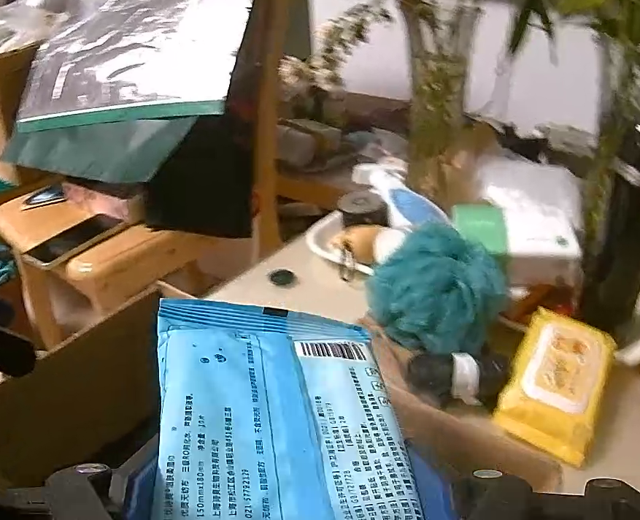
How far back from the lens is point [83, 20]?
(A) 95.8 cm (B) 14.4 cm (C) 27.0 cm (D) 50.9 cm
A

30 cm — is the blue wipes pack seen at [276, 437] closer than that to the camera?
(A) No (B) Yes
B

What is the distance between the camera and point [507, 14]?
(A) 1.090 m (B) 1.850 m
A

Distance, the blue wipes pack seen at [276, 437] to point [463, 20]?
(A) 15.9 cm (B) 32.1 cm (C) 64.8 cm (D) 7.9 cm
C

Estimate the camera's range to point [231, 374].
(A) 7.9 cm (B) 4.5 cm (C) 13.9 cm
C

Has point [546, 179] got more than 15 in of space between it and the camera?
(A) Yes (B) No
A

